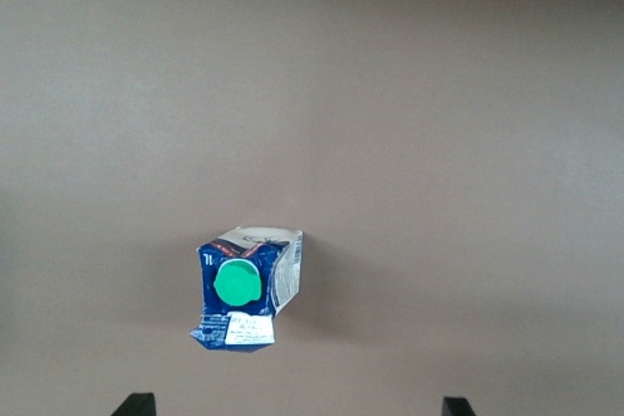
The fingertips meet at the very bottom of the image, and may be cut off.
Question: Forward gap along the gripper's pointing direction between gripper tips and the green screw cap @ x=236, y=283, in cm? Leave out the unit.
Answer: 18.3

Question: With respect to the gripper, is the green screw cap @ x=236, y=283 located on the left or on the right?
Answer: left

